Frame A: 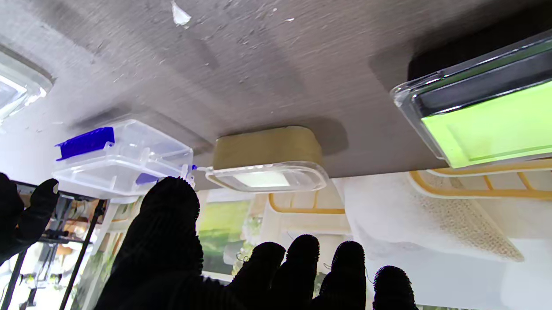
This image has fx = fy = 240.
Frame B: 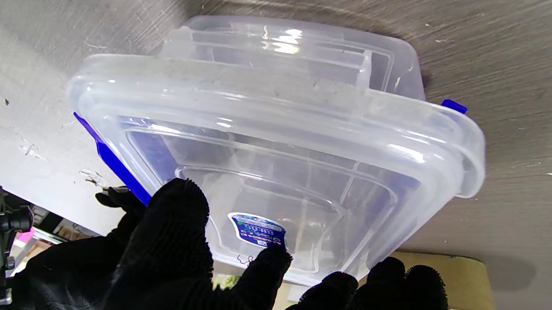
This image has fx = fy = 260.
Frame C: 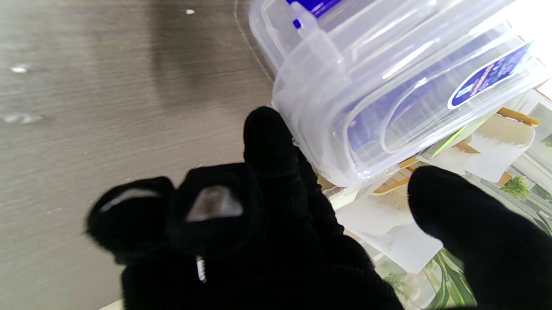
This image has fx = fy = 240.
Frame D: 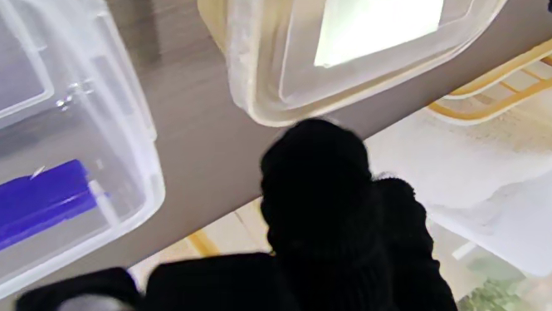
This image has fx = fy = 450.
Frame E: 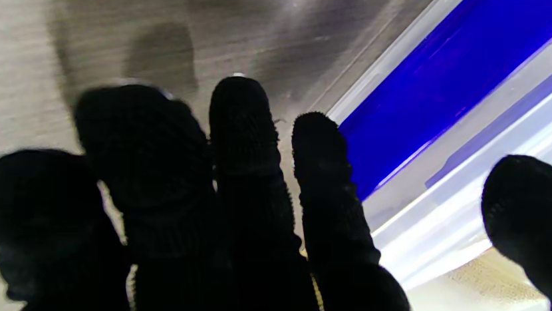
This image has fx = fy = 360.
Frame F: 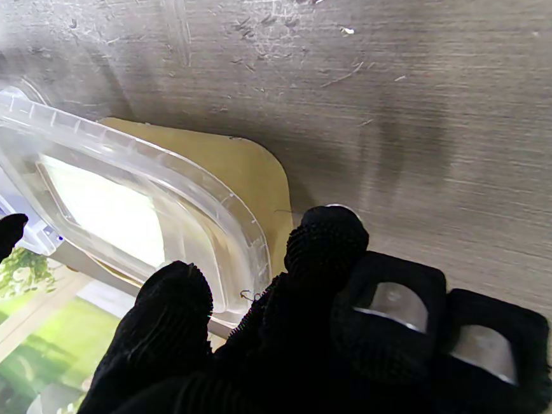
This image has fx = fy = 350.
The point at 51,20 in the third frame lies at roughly 8.0 centimeters from the camera.
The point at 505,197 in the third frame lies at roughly 63.0 centimeters from the camera.
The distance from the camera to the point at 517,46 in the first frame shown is 13.8 centimeters.
